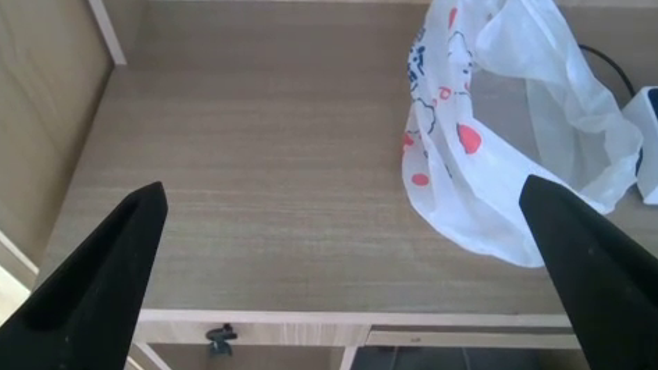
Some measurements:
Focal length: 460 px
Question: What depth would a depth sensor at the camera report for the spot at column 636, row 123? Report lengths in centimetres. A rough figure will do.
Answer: 50 centimetres, roughly.

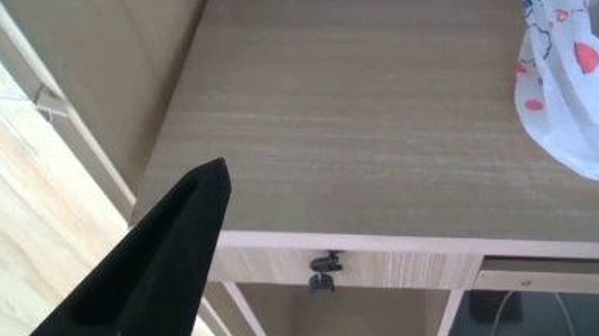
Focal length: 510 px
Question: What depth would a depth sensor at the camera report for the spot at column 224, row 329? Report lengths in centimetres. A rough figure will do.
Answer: 82 centimetres, roughly.

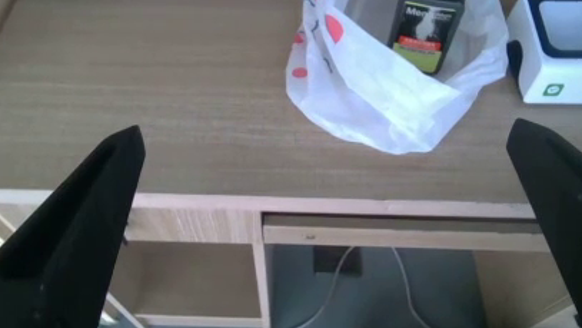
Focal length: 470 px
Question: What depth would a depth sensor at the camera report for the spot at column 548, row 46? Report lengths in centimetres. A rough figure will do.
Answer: 48 centimetres, roughly.

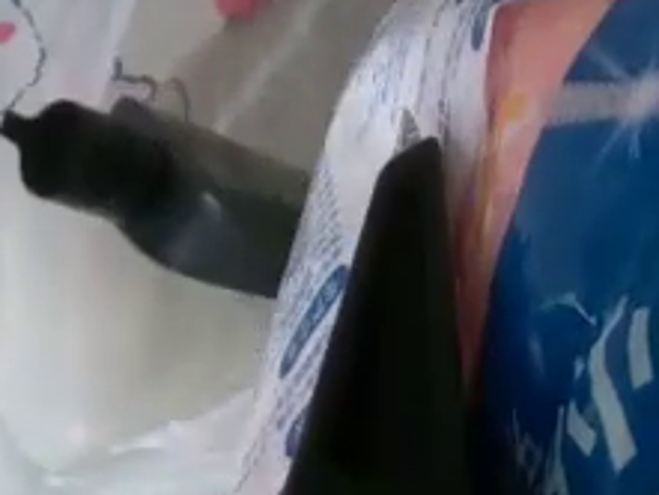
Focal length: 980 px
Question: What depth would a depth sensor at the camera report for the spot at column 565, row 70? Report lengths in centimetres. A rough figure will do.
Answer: 9 centimetres, roughly.

